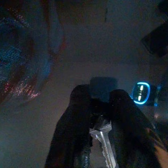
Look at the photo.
What is the depth separation between the surface at (55, 133) and the keys at pixel (104, 139), the farther of the two in inches? Roughly is fine. -> about 1in
Q: distance between the keys at pixel (104, 139) and the surface at (65, 75) in inches? Roughly is fine. -> about 2in
Please tell me the depth of the surface at (74, 93) as seen from the camera. Measure in inches. Roughly is fine. -> about 3in
please estimate depth for the surface at (97, 117)
Measure in inches. Roughly is fine. -> about 4in
Where along the depth axis is the surface at (121, 103), counting from the camera in inches? Roughly is fine. -> about 3in
Is the surface at (65, 75) at less than 2in from the camera? -> no
the surface at (78, 101) further than 1.8in from cam -> yes
Guess how far the surface at (112, 121) is from the lens. Measure in inches. Roughly is fine. -> about 3in
